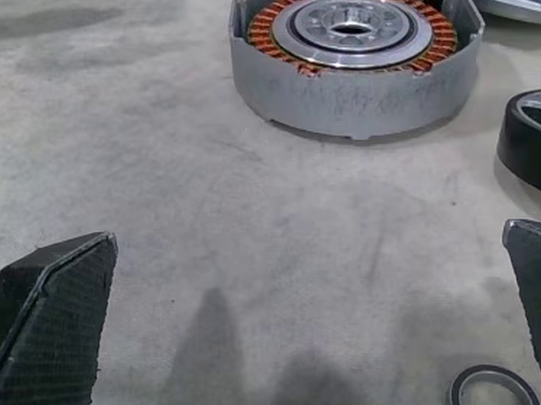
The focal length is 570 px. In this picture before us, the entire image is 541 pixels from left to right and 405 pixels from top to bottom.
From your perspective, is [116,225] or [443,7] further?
[443,7]

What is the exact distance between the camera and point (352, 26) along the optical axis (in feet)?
0.721

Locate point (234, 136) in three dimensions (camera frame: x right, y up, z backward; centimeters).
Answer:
(-1.2, 2.2, -19.3)

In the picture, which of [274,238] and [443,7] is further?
[443,7]

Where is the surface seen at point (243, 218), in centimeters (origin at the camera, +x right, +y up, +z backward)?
(-0.8, -0.5, -16.4)

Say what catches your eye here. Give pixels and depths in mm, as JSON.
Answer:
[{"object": "housing", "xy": [355, 48], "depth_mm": 205}]

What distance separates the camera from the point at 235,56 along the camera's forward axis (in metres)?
0.201

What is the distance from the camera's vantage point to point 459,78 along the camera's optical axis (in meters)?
0.193

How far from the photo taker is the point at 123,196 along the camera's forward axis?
0.564ft

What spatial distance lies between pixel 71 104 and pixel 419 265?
0.138 m

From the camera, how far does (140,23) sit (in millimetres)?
258

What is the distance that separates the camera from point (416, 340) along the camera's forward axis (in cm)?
13.3

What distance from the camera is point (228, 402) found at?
123 millimetres

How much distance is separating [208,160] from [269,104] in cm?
2.9

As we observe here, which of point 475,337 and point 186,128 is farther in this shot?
point 186,128

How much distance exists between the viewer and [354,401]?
12.3 cm

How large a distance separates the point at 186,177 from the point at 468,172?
0.285 ft

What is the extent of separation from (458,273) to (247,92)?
9.6 centimetres
